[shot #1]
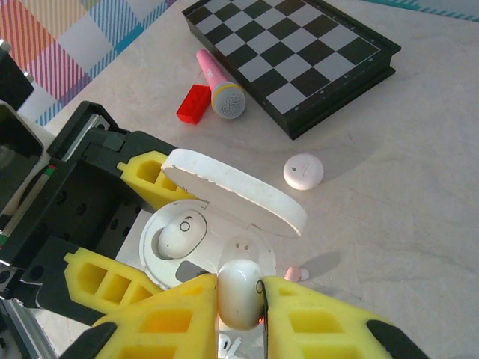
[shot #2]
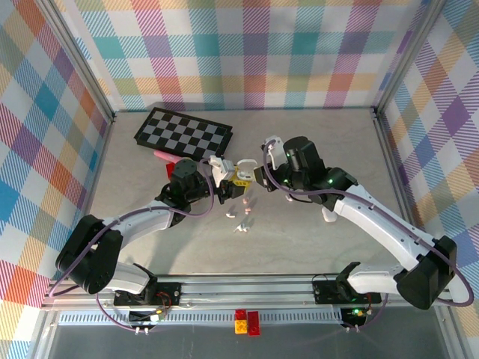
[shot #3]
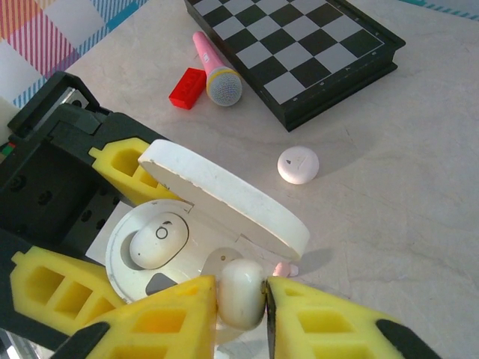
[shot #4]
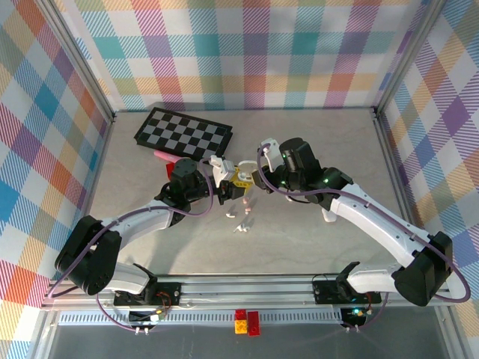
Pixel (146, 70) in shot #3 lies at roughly 518mm from the camera.
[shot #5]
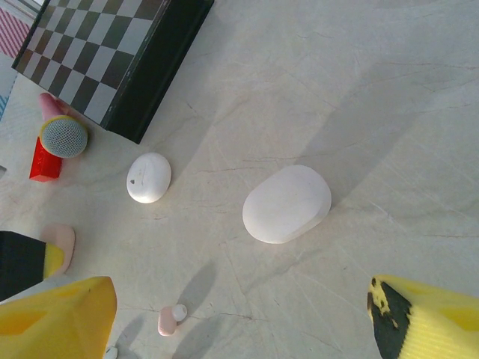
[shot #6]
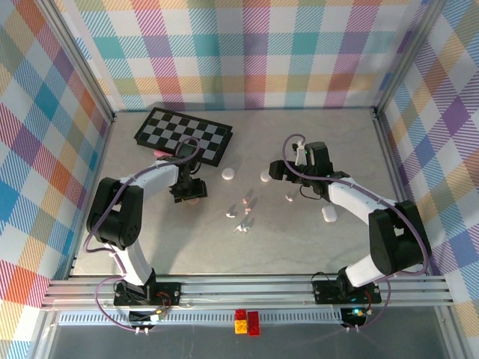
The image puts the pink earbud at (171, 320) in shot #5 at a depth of 229mm.
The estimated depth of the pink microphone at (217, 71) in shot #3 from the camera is 407mm.
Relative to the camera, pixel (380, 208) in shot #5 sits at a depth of 180mm.
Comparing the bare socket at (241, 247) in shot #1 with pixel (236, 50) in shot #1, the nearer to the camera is the bare socket at (241, 247) in shot #1.
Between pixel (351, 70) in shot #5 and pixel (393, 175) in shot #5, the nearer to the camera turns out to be pixel (393, 175) in shot #5.
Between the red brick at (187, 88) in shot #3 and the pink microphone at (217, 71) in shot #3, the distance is 61mm.
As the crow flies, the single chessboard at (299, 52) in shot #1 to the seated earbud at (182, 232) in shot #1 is 388mm.
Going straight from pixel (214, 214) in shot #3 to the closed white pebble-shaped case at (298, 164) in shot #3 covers 266mm.
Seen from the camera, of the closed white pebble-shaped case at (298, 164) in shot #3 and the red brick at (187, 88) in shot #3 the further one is the red brick.
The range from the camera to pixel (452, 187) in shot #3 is 321mm.
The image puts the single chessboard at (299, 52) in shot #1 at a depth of 427mm.
